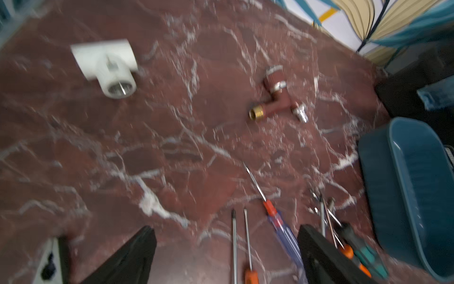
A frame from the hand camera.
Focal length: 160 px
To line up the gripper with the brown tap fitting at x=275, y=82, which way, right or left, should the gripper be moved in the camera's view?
right

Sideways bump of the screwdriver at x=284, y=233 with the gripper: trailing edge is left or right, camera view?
left

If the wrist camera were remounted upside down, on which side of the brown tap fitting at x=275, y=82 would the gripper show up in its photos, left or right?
right

